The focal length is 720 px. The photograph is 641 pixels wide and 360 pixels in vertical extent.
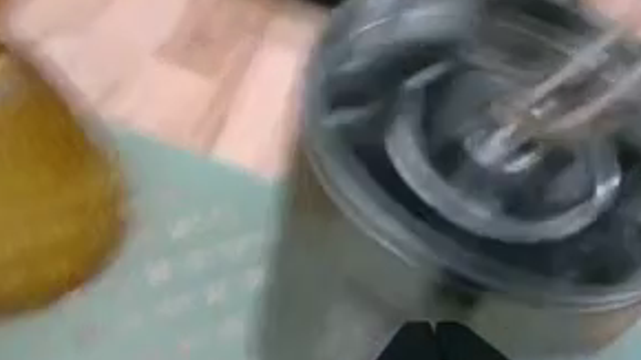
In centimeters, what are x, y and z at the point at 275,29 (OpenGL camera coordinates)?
(-3.0, 10.4, -51.3)

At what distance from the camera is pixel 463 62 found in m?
0.152

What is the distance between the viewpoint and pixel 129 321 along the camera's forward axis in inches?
8.04

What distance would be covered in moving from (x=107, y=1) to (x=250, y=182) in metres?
0.317

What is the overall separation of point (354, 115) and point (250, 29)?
382 mm

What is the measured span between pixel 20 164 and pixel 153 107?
0.259 m

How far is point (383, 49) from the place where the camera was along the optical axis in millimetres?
152

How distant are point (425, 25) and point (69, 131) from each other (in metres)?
0.100

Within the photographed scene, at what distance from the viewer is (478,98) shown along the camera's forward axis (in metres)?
0.146

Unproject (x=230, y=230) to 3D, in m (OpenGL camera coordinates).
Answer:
(-0.028, -0.016, -0.229)

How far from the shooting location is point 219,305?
0.212 metres

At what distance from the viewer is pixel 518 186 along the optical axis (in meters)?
0.135

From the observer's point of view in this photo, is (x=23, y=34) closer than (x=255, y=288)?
No

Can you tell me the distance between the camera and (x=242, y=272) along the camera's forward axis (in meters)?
0.221

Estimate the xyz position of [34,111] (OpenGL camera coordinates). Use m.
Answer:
(-0.071, 0.017, -0.185)

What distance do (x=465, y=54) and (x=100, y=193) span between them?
0.371 ft

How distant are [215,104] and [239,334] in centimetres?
26.7

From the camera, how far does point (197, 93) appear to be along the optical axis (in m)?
0.457

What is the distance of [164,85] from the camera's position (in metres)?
0.457
